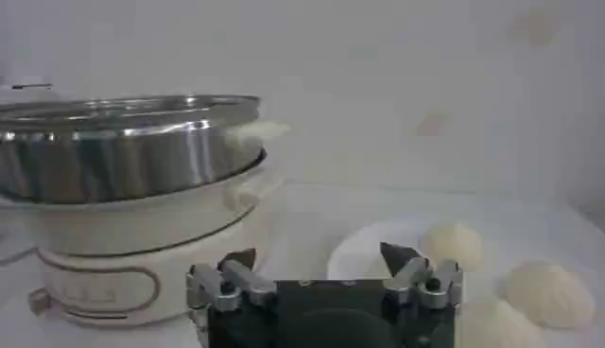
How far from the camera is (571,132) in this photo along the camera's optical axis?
0.567 meters

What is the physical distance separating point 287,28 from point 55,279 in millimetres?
576

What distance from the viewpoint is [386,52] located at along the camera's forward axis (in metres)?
0.606

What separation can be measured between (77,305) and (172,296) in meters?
0.093

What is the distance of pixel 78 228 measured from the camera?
27.2 centimetres

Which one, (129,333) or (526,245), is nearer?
(129,333)

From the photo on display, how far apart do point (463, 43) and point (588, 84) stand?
0.224 metres

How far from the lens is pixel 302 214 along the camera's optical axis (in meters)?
0.614

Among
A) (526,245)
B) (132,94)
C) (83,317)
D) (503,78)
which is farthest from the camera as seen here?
(132,94)

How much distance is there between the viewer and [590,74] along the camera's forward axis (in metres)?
0.534

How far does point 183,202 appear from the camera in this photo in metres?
0.291

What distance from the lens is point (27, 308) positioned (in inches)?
14.77

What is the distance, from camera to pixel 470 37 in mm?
561

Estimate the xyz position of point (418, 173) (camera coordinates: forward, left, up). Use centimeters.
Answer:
(66.1, -24.4, 1.0)

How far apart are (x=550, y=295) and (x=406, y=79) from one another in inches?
17.03

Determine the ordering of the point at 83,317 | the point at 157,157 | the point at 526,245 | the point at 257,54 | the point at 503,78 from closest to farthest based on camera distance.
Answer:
the point at 157,157, the point at 83,317, the point at 526,245, the point at 503,78, the point at 257,54

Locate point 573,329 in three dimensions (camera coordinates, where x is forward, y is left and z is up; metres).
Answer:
(0.298, -0.263, -0.148)

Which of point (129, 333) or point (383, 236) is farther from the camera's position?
point (383, 236)

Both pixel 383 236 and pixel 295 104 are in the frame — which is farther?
pixel 295 104

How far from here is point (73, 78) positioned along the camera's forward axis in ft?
2.714

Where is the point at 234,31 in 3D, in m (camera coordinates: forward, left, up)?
(0.678, 0.155, 0.324)

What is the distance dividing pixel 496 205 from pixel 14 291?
80.3 cm

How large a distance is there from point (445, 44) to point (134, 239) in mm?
598
